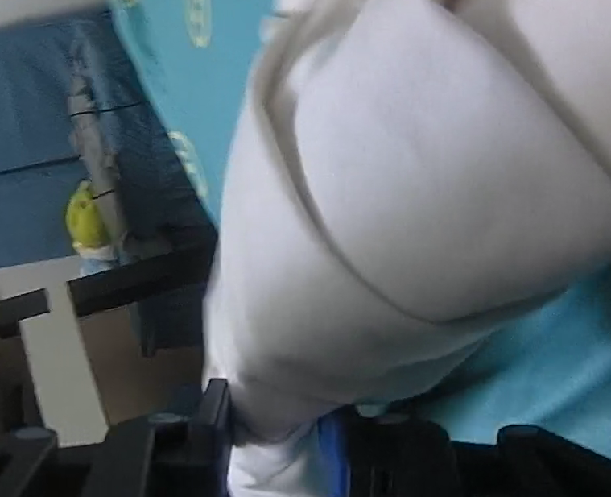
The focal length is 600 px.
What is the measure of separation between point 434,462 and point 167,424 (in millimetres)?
44

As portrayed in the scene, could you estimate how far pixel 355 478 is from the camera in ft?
0.300

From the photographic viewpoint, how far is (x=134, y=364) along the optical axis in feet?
5.229

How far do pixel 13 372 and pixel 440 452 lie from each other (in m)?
1.006

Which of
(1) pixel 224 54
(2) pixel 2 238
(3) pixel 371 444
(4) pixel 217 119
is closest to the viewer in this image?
(3) pixel 371 444

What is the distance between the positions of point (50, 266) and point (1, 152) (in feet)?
1.488

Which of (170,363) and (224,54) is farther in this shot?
(170,363)

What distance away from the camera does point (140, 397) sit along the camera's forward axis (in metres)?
1.551

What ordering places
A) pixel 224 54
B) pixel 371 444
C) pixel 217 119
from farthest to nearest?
pixel 217 119 → pixel 224 54 → pixel 371 444

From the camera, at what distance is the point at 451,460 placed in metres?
0.084

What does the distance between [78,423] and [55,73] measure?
0.869 meters

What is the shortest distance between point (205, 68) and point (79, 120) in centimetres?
73.9

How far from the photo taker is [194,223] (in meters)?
1.234

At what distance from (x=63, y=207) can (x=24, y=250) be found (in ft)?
0.687

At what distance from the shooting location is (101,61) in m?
1.011

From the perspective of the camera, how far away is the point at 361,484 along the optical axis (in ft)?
0.299

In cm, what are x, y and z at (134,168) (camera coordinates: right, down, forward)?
(-31.8, -15.0, 108.3)

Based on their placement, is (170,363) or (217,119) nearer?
(217,119)

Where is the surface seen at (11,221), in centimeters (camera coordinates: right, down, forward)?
(-77.6, -7.2, 145.4)

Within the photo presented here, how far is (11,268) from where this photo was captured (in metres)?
1.696

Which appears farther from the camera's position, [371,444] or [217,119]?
[217,119]

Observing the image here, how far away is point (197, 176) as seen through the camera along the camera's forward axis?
22.45 inches

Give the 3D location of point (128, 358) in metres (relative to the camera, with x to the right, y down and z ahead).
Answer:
(-0.492, 0.308, 1.604)
